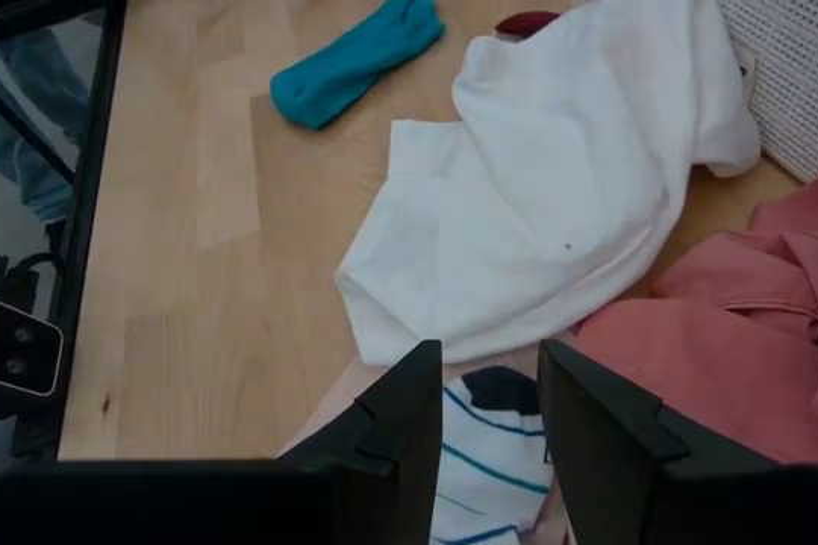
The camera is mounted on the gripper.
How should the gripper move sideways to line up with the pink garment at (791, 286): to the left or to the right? right
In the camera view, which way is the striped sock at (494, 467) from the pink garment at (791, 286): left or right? left
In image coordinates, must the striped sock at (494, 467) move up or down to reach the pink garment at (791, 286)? up
